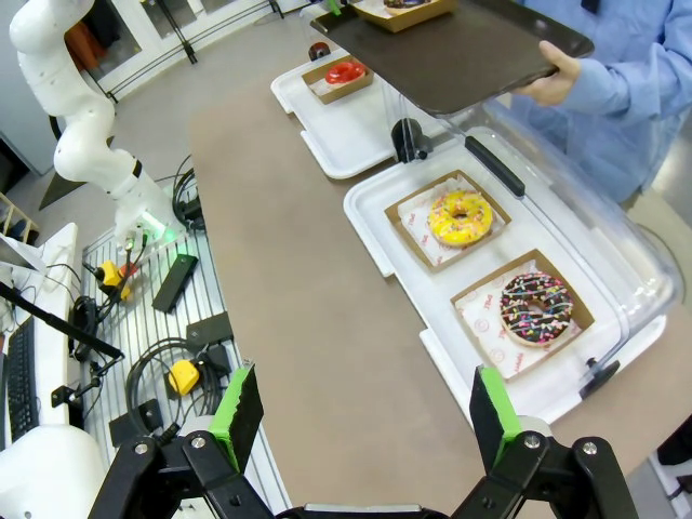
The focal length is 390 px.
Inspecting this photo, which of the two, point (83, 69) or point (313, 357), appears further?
point (83, 69)

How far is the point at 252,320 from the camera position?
23.16 inches

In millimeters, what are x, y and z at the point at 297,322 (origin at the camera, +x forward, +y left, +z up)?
(565, 72, -79)

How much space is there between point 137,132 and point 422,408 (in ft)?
11.146

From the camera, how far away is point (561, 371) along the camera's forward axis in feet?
1.370

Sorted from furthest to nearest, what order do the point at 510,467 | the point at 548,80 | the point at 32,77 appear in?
the point at 32,77 > the point at 548,80 > the point at 510,467

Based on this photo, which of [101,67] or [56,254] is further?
[101,67]

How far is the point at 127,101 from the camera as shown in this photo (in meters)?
3.468

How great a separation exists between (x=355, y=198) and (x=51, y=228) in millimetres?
3236

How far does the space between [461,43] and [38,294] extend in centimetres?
125.1

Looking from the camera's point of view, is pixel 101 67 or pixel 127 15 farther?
pixel 101 67

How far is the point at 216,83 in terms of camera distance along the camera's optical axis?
2935 mm

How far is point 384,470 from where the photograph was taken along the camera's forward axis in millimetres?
427

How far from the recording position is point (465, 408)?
420 mm

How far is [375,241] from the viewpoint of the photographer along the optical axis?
570mm

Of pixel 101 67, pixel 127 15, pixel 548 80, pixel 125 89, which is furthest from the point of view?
pixel 125 89

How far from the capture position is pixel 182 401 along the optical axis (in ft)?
2.293

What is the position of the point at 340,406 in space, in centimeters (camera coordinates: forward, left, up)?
(48.5, 0.9, -17.7)

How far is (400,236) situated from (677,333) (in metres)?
0.439

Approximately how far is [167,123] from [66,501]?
10.306 feet

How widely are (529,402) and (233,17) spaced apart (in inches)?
176.28

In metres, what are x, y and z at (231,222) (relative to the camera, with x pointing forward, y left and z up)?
(0.712, 0.216, 0.088)

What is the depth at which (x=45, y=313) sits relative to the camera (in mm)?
533
